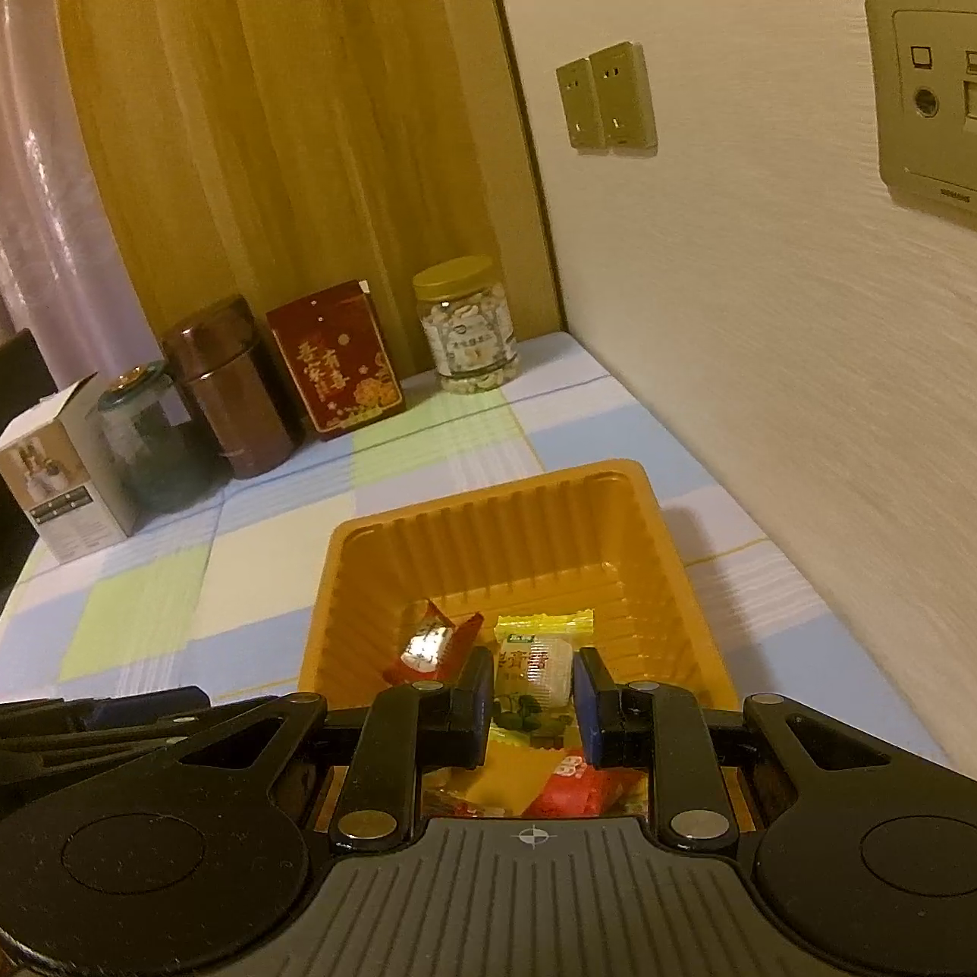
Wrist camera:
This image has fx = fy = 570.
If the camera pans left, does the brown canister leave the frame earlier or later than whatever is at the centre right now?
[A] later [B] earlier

[A]

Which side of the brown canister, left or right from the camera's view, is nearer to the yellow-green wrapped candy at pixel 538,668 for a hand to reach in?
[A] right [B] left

[A]

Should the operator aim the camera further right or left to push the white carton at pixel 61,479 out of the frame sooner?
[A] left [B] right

[B]

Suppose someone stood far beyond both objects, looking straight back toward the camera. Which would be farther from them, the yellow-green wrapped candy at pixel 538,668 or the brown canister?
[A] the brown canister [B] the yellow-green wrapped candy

[B]

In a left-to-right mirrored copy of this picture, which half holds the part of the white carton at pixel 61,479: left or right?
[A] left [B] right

[B]

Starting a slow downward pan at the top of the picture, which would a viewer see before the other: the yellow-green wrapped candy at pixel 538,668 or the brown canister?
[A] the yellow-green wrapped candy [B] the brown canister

[B]

